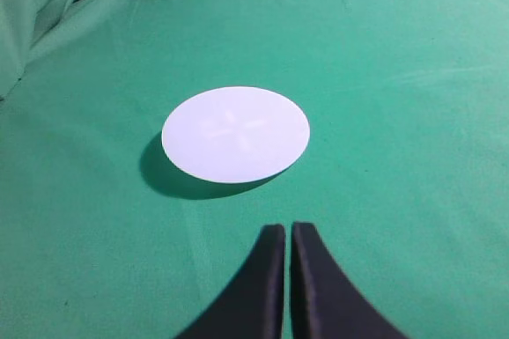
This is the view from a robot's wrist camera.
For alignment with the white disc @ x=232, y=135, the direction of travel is left.
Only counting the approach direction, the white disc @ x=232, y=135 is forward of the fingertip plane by 0.22 metres.
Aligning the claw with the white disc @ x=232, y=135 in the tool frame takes 0.04 metres to the left and 0.04 metres down.
